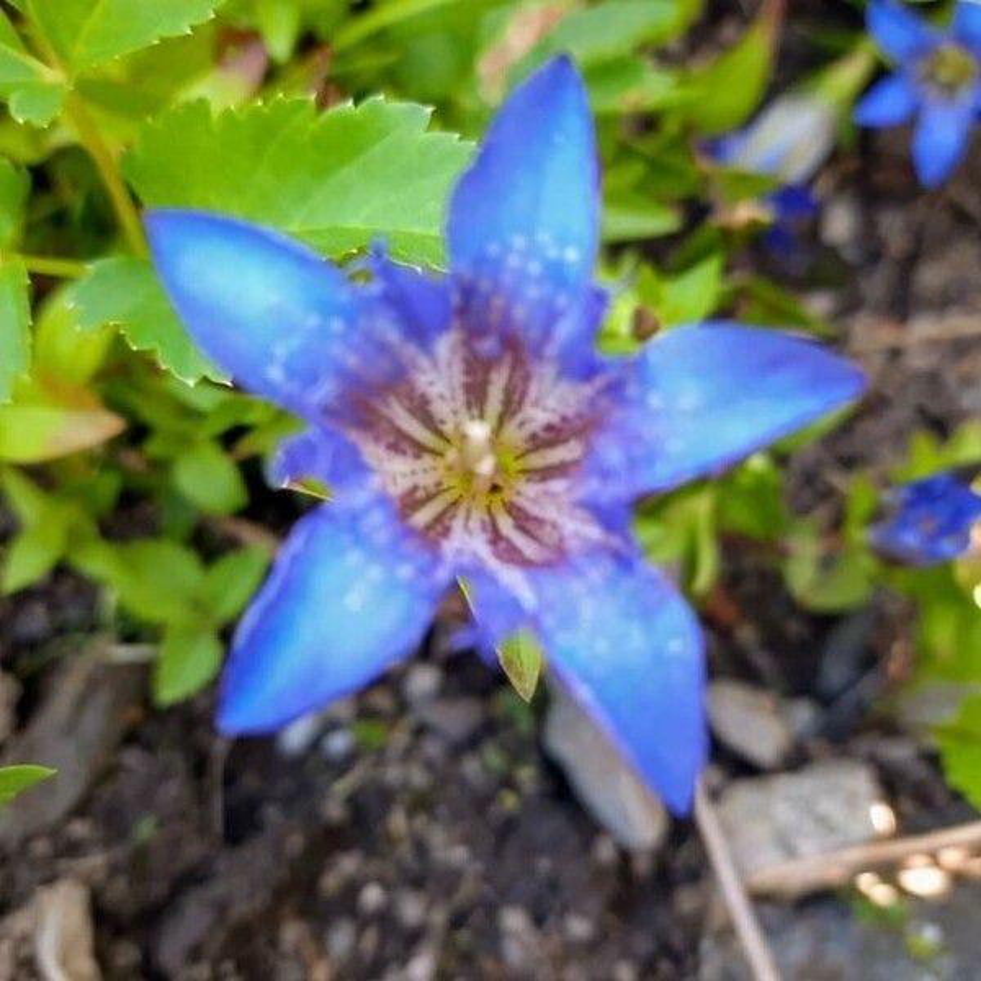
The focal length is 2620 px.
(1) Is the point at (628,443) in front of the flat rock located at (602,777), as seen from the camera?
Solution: Yes.
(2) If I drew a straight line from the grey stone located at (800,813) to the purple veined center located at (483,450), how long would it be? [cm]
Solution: That's roughly 6.9 cm.
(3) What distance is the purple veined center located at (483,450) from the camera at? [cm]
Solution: About 17.8 cm from the camera.
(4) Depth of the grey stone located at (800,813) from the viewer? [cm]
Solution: It's 23.3 cm away.
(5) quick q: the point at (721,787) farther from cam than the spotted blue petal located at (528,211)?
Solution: Yes.
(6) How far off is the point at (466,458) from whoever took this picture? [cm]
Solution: Roughly 17.8 cm.
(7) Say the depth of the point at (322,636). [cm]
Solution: Its depth is about 15.6 cm.
